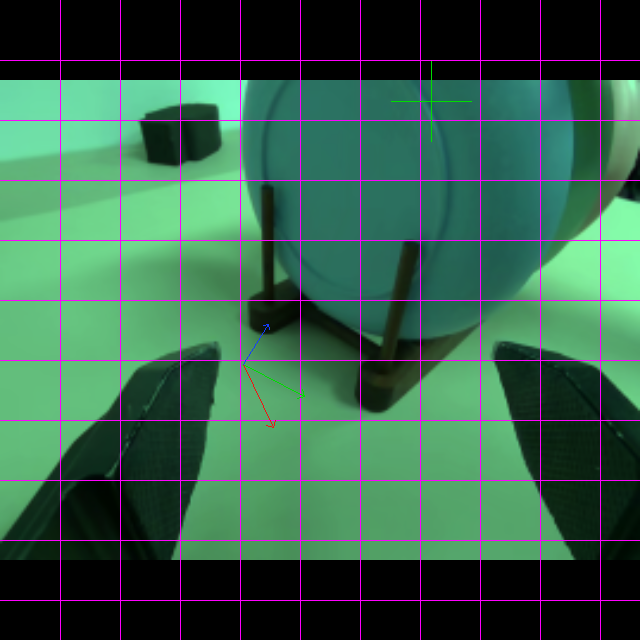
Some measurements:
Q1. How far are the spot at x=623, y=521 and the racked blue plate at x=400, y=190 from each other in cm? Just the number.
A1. 14.0

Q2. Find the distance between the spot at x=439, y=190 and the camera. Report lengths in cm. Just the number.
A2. 15.8

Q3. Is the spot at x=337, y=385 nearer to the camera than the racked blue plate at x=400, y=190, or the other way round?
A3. racked blue plate at x=400, y=190

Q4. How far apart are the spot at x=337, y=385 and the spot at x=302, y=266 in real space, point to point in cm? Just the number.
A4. 7.3

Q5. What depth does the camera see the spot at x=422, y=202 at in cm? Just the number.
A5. 16.6

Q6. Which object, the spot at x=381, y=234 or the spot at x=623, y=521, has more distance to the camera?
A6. spot at x=381, y=234

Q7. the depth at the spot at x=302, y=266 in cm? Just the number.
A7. 23.5

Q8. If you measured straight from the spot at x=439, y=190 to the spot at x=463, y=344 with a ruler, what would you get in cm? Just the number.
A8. 13.5

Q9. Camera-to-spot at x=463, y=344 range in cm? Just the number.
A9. 26.5

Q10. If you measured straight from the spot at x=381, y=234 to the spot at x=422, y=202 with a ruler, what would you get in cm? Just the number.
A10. 2.7

